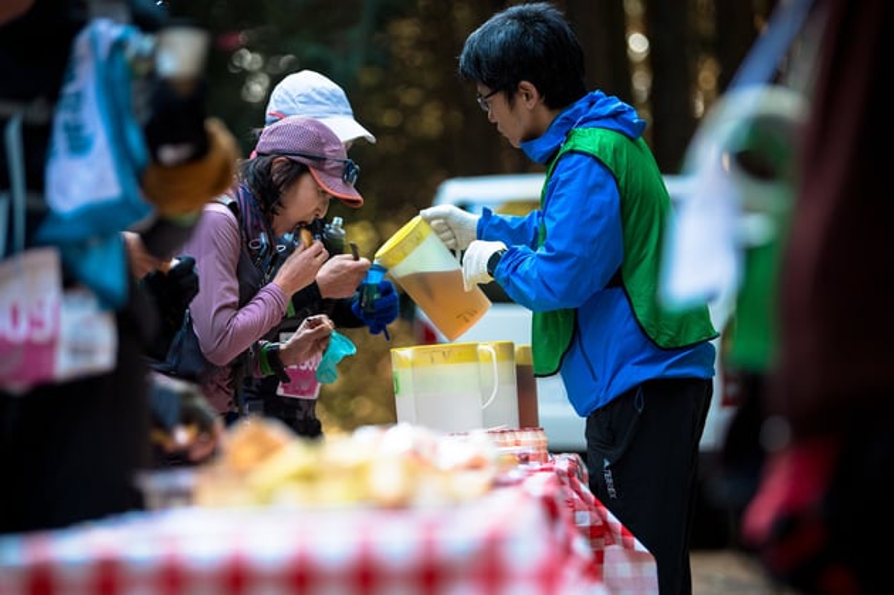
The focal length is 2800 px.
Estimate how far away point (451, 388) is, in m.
7.71
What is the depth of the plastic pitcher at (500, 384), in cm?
796.9
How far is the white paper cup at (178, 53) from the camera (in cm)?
437.9
